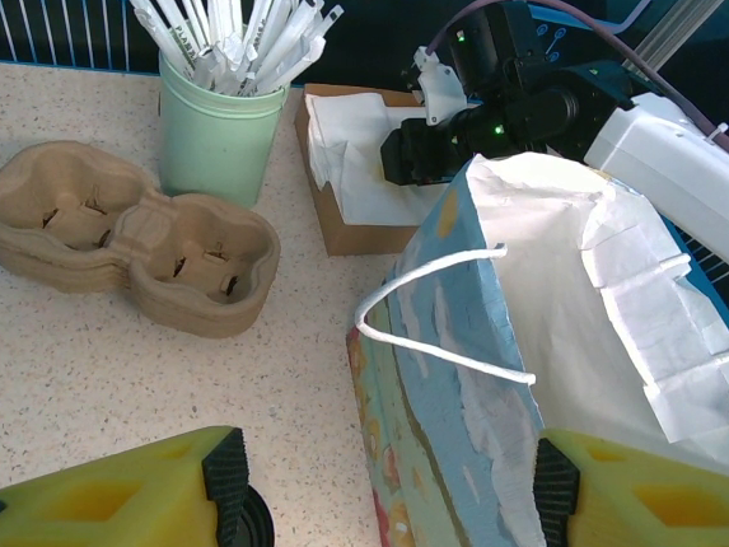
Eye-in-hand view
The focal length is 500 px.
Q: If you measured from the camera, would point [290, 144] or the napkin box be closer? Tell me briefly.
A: For point [290, 144] versus the napkin box, closer to the camera is the napkin box.
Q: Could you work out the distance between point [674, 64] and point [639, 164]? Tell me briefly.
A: From point [674, 64] to point [639, 164] it is 61.3 cm.
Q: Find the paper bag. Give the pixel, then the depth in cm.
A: [457, 387], 27.1 cm
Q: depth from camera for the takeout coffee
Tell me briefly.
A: The camera can't see the takeout coffee from here.
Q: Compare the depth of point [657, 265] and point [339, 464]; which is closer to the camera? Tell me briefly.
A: Of the two, point [657, 265] and point [339, 464], the one nearest the camera is point [657, 265].
